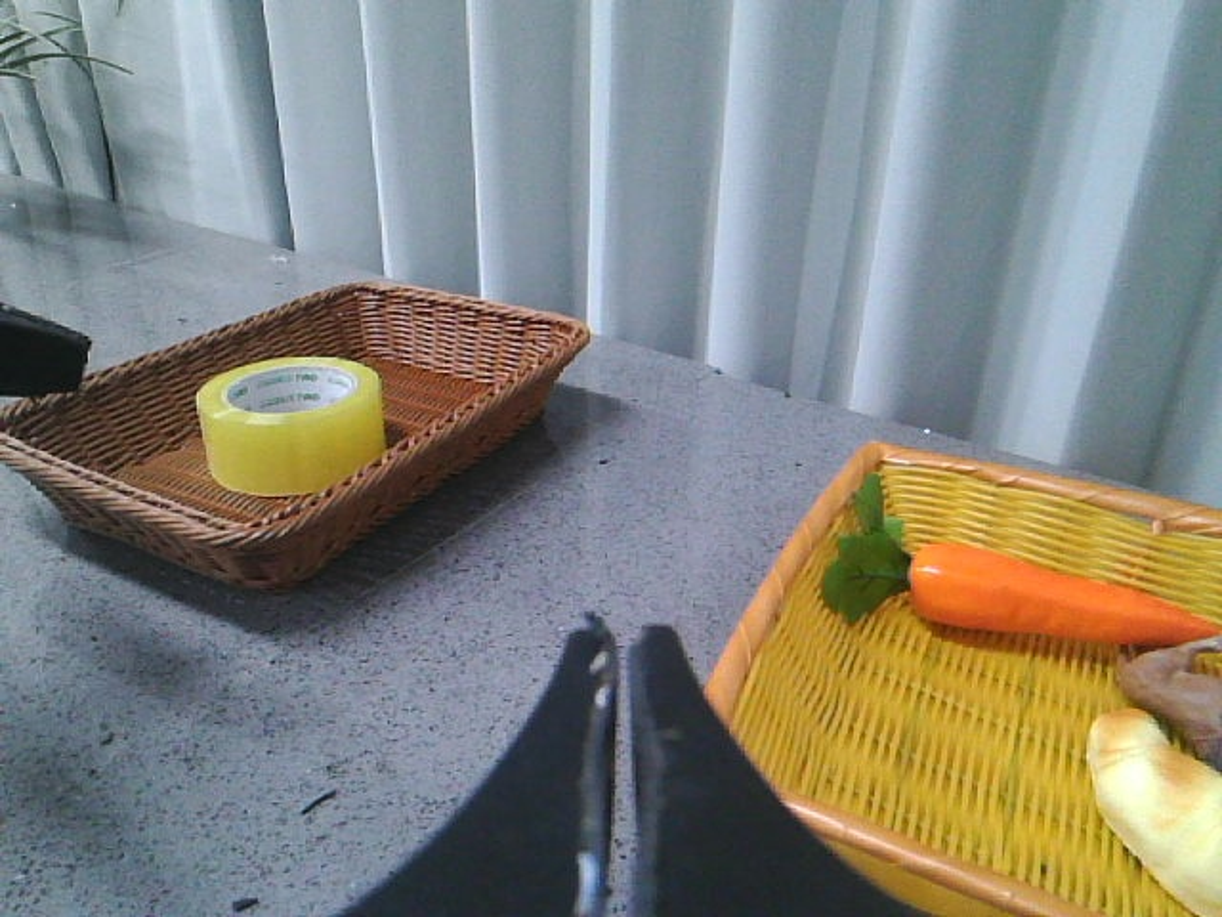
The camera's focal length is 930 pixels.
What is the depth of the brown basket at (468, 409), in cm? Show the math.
Physical size ~ 34.1 cm
Opposite edges: (75, 521), (589, 336)
Size in the image = sqrt((589 - 75)**2 + (521 - 336)**2) = 546 px
Distance = focal length * physical size / size in the image = 930 * 34.1 / 546 = 58.1 cm
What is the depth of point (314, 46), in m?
0.952
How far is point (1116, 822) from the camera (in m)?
0.361
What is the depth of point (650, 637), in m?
0.113
